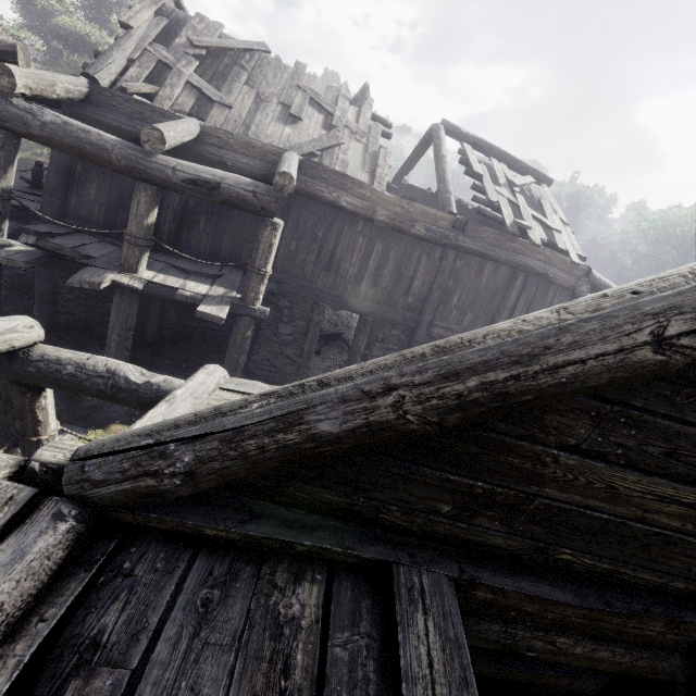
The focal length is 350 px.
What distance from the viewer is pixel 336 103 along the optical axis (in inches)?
429

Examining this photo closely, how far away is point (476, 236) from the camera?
9805mm

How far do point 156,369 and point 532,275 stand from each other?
10.8 meters

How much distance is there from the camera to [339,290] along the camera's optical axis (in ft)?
32.0

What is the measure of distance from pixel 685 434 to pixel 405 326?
8.64 metres

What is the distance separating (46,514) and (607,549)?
335 centimetres

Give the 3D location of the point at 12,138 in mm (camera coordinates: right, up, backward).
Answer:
(-5577, 3480, -5785)

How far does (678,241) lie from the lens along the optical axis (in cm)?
3072

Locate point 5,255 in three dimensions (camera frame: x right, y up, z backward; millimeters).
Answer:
(-5524, 1502, -5621)

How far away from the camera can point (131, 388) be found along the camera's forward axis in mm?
4332

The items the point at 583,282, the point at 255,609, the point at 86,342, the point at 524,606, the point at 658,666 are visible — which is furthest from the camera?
the point at 583,282

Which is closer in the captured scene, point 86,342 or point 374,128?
point 86,342

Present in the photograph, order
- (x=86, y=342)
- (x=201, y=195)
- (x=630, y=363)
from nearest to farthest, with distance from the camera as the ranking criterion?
1. (x=630, y=363)
2. (x=201, y=195)
3. (x=86, y=342)

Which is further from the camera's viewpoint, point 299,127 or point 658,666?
point 299,127

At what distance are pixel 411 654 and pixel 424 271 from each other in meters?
9.20

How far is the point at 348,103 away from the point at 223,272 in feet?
23.8

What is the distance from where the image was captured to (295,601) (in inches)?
77.4

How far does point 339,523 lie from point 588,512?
5.09 ft

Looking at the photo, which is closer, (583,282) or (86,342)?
(86,342)

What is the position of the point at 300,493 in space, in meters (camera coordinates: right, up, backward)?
(-0.30, -0.92, -2.20)

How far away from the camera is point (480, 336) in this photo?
5.47 ft

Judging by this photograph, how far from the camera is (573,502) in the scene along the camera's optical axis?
2129 mm

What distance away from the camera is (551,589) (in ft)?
7.38
